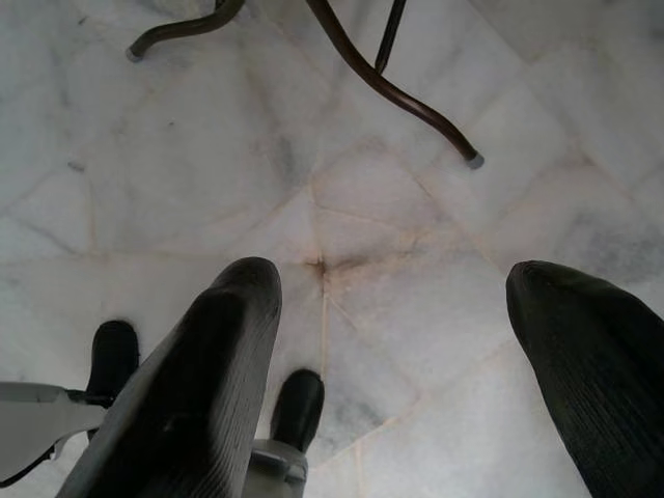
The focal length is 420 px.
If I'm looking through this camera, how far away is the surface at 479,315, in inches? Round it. 26 inches.
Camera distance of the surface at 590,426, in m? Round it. 0.07 meters.
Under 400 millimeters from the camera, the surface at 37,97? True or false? False.
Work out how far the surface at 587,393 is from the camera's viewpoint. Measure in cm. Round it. 7 centimeters.
